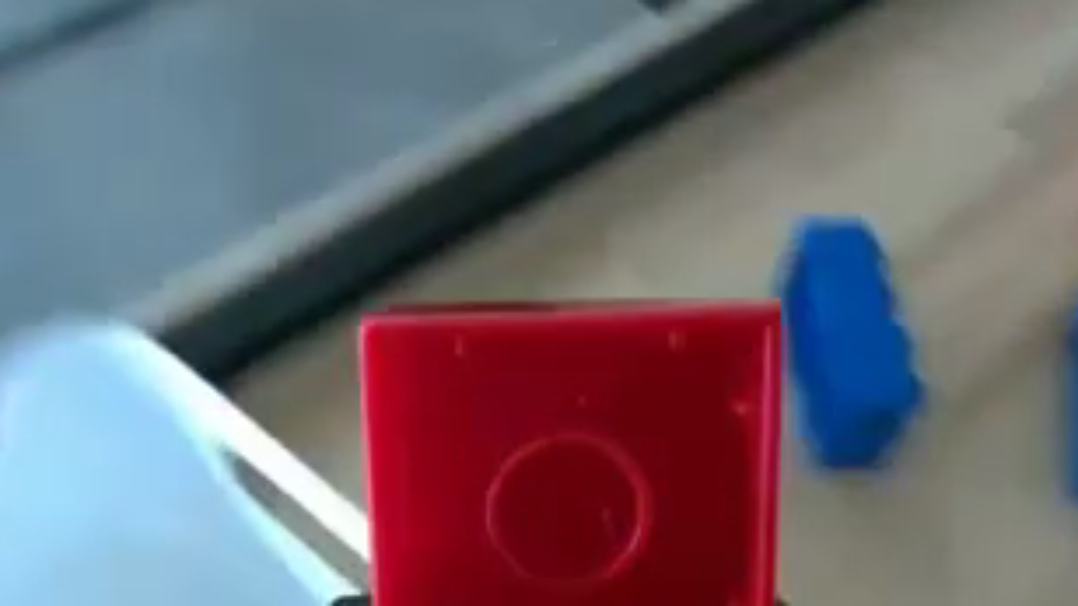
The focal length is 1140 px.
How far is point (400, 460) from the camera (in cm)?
8.6
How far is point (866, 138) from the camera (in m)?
0.385
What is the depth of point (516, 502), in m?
0.085
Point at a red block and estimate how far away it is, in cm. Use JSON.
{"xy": [572, 422], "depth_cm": 8.4}
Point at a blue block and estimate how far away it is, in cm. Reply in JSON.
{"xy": [852, 376], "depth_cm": 29.4}
